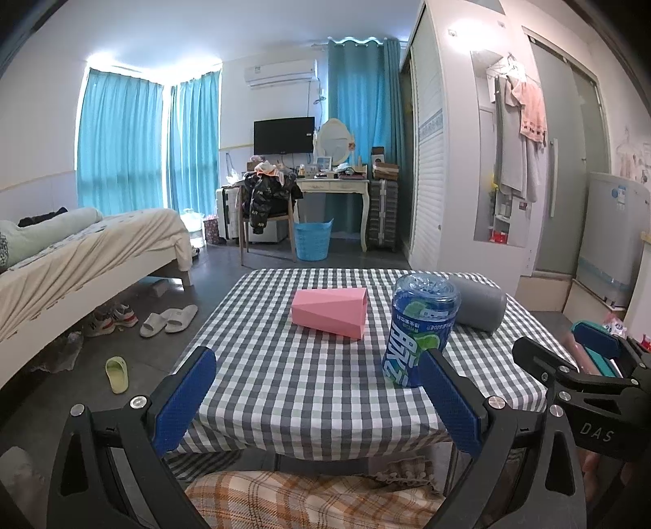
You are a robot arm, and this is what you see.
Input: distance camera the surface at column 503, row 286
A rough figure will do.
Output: 124 cm
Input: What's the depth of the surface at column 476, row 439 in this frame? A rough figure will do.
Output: 6 cm
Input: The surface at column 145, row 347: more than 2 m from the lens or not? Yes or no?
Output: no
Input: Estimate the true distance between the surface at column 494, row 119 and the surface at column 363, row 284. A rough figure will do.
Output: 131 cm
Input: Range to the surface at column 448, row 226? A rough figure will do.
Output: 118 cm
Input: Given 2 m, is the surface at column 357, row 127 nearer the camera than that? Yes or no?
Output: no
